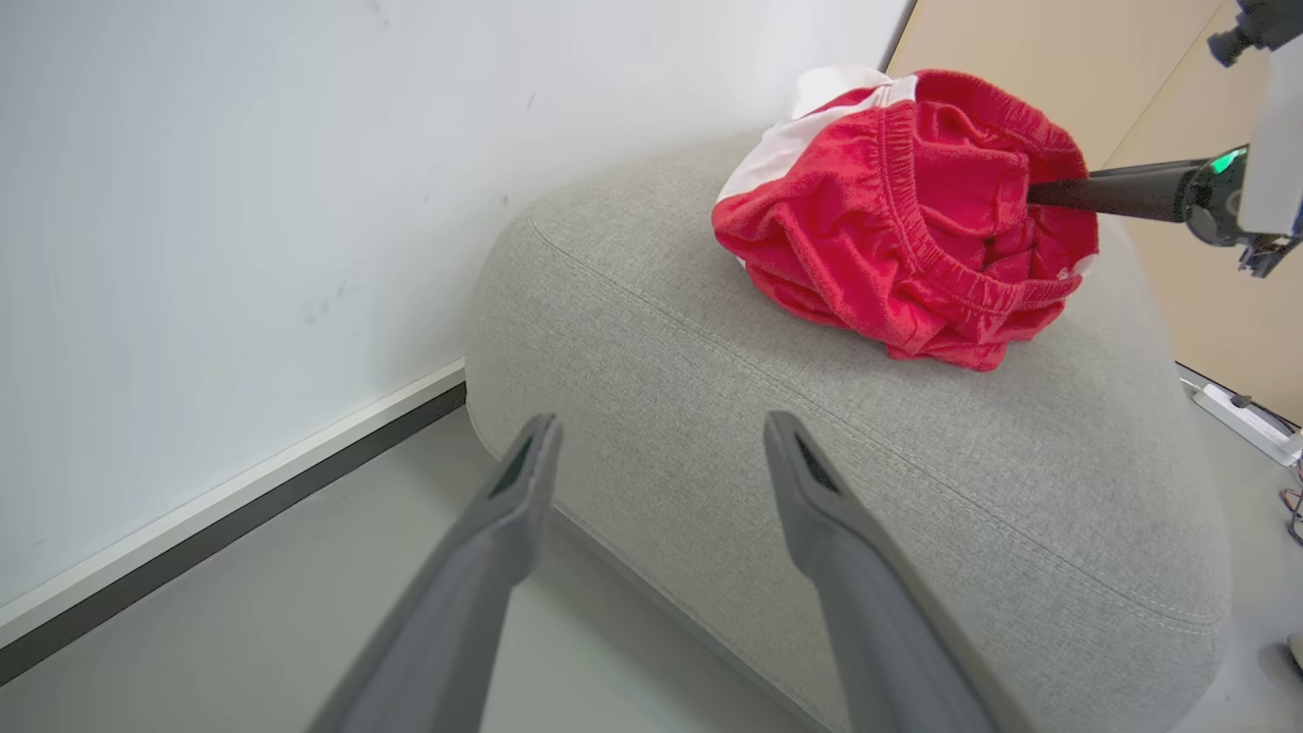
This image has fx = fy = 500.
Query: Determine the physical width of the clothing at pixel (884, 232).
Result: 19.7 centimetres
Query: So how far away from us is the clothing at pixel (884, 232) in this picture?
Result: 26.1 centimetres
